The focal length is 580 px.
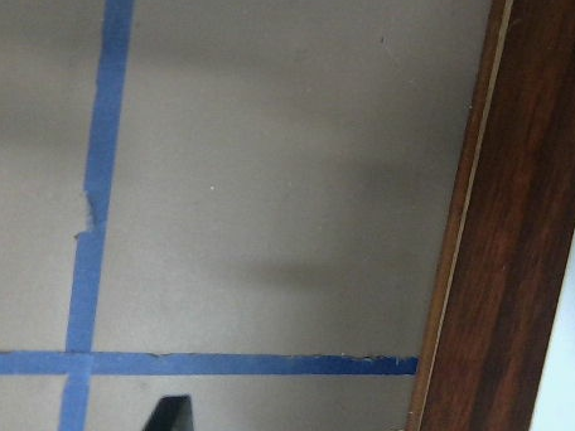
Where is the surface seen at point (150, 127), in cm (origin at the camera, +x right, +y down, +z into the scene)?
(-5.4, -3.5, 23.3)

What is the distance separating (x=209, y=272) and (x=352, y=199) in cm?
7.1

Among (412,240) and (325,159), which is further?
(412,240)

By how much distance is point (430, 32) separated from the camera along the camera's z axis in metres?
0.258

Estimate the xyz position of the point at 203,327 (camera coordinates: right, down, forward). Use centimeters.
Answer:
(-3.6, 4.8, 25.9)

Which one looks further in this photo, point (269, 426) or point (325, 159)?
point (269, 426)

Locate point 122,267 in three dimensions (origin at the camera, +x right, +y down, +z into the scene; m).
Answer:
(-0.066, 0.021, 0.242)

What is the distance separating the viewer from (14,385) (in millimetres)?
241

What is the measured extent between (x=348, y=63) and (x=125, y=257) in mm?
124

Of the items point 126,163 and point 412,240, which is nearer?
point 126,163

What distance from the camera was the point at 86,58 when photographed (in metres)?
0.220

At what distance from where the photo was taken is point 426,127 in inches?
10.57

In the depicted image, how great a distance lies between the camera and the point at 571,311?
134 millimetres

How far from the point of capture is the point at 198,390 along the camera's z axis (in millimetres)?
265

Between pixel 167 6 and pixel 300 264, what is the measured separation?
0.400 ft

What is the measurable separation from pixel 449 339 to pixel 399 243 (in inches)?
1.98

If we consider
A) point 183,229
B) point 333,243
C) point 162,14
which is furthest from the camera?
point 333,243

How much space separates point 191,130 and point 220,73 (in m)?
0.026

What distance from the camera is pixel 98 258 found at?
0.239 metres

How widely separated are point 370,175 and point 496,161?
0.185ft

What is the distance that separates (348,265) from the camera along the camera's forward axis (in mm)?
273

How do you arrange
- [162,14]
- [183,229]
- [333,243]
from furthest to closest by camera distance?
[333,243], [183,229], [162,14]

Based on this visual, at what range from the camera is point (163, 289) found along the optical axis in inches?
9.82
